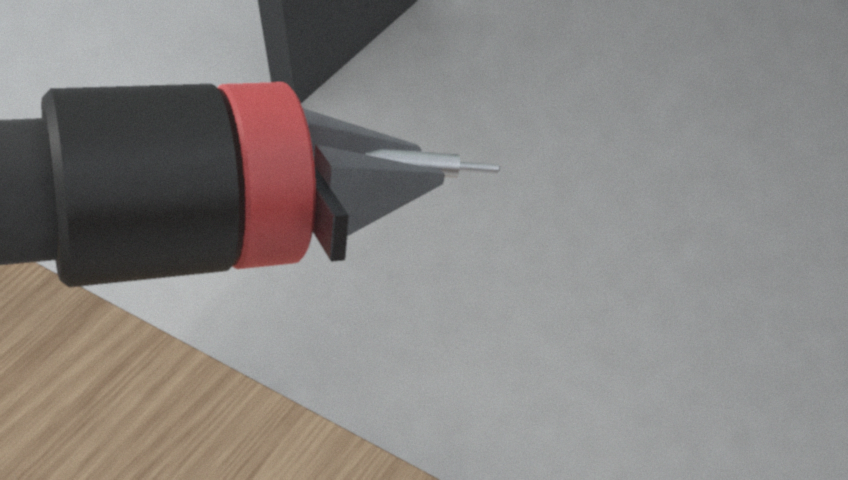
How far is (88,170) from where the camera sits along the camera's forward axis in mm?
333

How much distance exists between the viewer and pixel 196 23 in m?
2.800

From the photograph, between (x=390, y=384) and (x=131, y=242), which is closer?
(x=131, y=242)

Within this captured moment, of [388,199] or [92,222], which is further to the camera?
[388,199]

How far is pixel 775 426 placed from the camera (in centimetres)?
181.8

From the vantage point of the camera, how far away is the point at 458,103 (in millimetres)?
2515

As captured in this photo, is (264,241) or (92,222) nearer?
(92,222)

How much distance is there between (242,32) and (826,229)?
1611mm

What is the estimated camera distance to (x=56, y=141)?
1.091 ft

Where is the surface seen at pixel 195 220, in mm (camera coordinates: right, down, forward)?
(-81, -7, 350)

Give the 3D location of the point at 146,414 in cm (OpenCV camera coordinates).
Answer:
(-20.5, 12.9, 73.2)

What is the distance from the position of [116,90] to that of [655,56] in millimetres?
2432

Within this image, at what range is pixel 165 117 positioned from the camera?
34.9cm

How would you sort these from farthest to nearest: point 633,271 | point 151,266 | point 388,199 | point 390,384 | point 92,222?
point 633,271 → point 390,384 → point 388,199 → point 151,266 → point 92,222

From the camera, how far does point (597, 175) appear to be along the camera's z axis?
2311 millimetres

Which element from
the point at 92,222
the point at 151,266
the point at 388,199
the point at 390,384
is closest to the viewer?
the point at 92,222

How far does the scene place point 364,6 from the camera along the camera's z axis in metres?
2.612

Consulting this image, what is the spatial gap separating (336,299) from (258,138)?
171.6cm

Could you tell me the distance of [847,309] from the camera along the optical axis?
79.10 inches

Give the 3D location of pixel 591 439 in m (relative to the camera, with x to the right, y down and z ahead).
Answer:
(0.306, 0.365, 1.808)

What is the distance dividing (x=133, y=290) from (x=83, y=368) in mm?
1375

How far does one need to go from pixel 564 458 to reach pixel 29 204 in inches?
61.06
